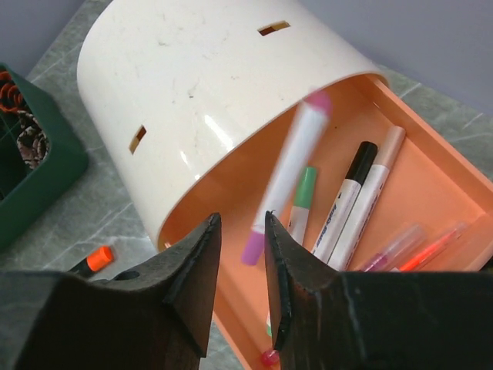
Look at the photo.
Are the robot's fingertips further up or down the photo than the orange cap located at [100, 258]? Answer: up
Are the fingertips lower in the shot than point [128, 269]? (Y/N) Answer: N
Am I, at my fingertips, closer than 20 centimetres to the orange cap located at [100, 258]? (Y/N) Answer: N
